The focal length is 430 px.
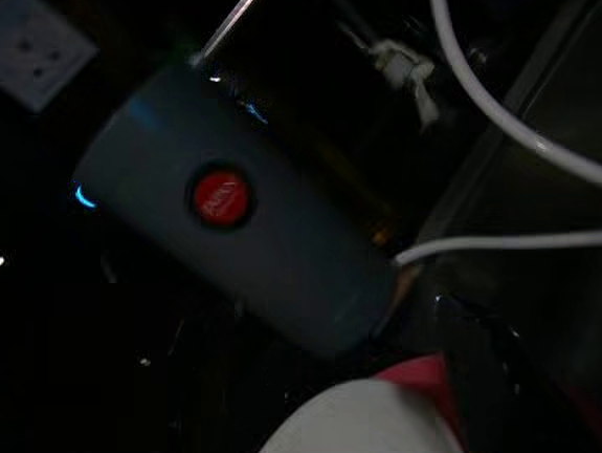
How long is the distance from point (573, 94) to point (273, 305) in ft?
1.319

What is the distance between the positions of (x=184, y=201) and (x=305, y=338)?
150mm

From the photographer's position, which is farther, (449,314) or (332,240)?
(332,240)

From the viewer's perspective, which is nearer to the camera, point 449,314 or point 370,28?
point 449,314

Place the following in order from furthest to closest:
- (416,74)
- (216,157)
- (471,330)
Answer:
(416,74) → (216,157) → (471,330)

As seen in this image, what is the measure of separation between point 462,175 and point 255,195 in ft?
0.774

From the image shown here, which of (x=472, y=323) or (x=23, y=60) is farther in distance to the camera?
(x=23, y=60)

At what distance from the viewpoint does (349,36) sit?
1.680 ft

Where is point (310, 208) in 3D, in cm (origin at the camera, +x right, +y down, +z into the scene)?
(0.7, -1.4, 32.9)

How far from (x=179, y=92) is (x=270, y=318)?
18.2cm

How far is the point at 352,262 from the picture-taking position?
345 mm

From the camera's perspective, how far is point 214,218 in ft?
0.973

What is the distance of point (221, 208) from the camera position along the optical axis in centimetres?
29.6

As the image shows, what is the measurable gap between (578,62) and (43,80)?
1.807 ft

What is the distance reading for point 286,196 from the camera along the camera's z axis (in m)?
0.318

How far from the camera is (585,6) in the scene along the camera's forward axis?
48.8 cm

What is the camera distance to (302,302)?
1.086 feet

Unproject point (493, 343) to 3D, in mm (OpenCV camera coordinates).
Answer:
(37, 22, 81)

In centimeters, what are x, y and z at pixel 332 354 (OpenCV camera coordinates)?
(2.7, 10.8, 35.9)

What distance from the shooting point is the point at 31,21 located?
15.30 inches

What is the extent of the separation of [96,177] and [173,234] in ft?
0.203

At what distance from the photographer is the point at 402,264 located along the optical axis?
39.6 centimetres

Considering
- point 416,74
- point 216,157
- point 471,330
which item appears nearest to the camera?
point 471,330
